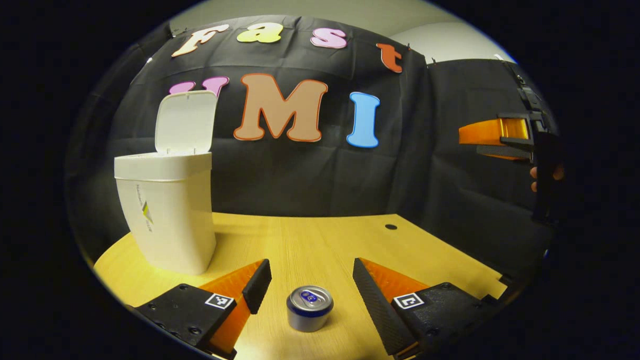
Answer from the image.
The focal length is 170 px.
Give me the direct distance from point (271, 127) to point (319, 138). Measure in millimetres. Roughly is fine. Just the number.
189
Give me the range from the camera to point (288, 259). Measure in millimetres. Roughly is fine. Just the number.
358
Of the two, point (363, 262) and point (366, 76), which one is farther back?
point (366, 76)
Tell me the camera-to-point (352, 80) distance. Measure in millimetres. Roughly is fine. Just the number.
587
